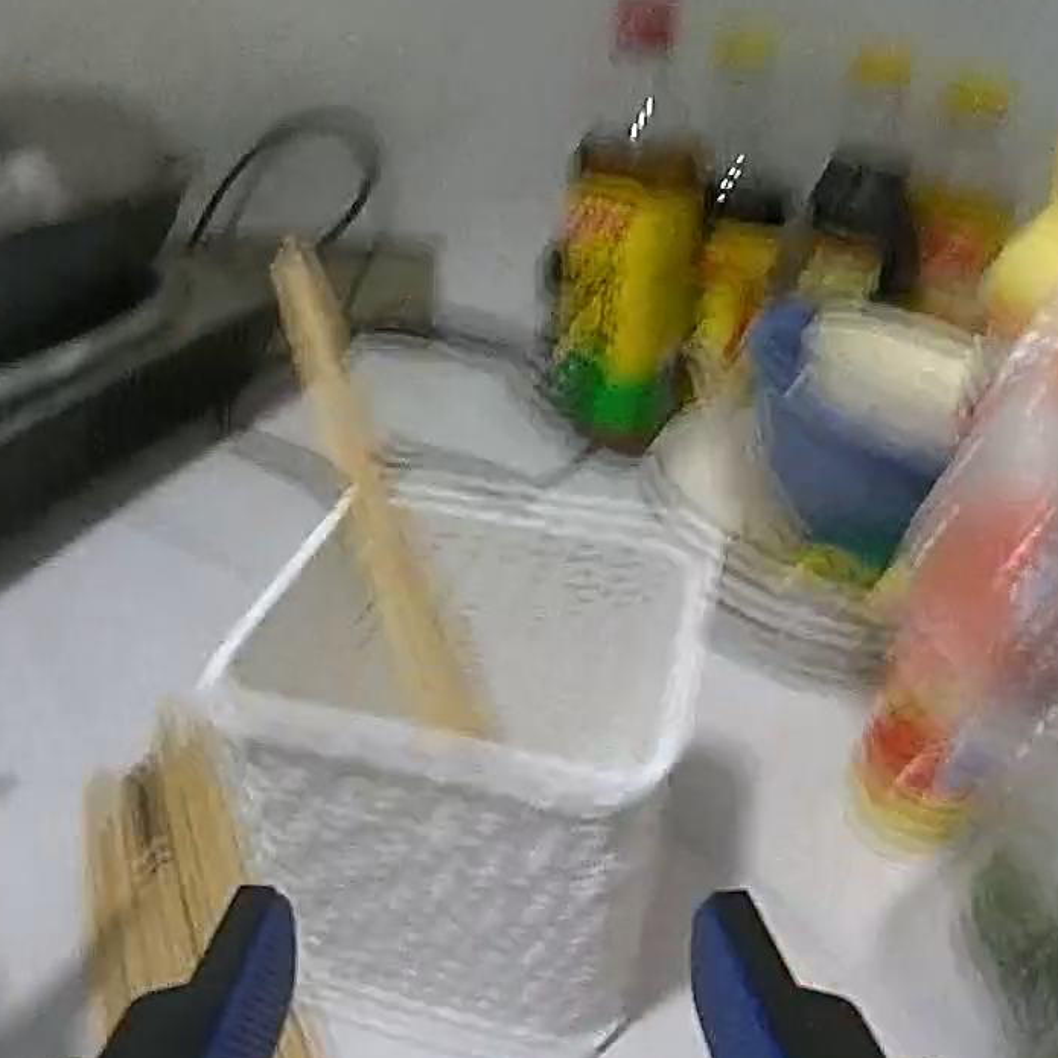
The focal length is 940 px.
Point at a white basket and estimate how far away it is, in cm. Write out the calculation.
Location: (468, 889)
Endpoints: (204, 708), (663, 804)
Size in the image = √((663 − 204)² + (804 − 708)²) = 469 px
Physical size ≈ 9.8 cm
Distance = focal length × physical size ÷ size in the image = 940 × 9.8 ÷ 469 = 19.6 cm
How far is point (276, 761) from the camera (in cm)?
20.3
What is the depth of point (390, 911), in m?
0.227
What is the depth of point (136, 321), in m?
0.470
